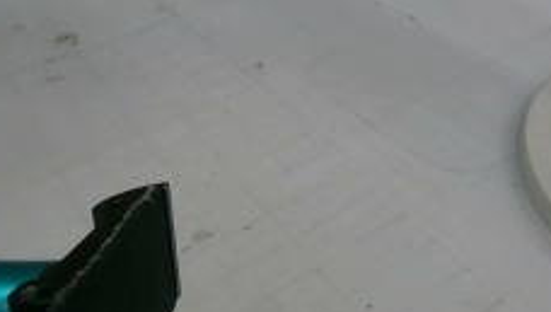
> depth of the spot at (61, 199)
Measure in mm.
274mm
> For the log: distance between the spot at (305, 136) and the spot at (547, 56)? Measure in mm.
167mm
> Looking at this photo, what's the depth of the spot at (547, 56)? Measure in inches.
12.7in
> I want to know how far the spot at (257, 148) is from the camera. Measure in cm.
28.6cm
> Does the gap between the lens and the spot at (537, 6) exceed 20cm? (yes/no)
yes
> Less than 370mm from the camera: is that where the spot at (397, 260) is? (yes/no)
yes
